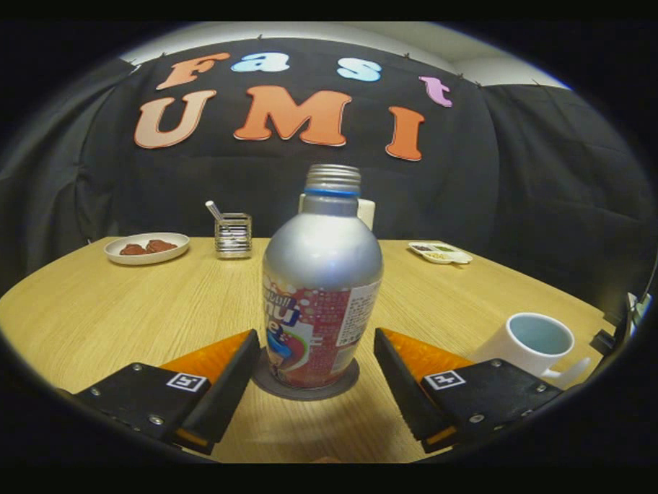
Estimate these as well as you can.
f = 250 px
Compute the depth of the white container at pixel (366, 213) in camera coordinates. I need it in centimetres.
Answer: around 39.3 cm
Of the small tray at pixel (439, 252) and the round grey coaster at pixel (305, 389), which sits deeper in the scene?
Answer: the small tray
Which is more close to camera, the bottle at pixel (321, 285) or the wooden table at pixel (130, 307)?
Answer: the bottle
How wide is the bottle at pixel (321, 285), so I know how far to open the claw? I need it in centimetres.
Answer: around 5.4 cm
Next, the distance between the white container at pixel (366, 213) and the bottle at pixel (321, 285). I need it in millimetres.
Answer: around 328 mm
